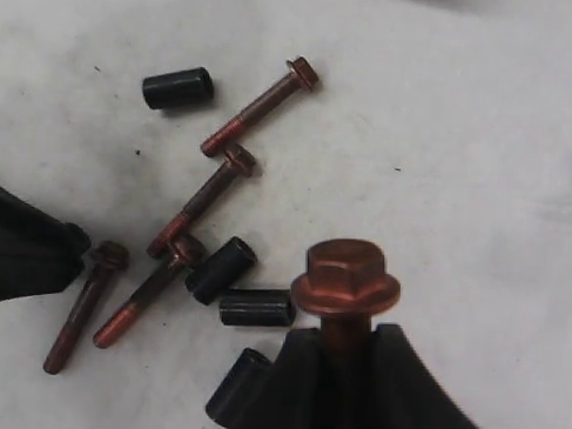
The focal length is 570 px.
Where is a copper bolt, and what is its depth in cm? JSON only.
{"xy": [187, 250], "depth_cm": 29.1}
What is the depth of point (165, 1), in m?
0.325
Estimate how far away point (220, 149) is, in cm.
30.5
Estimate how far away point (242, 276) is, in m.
0.296
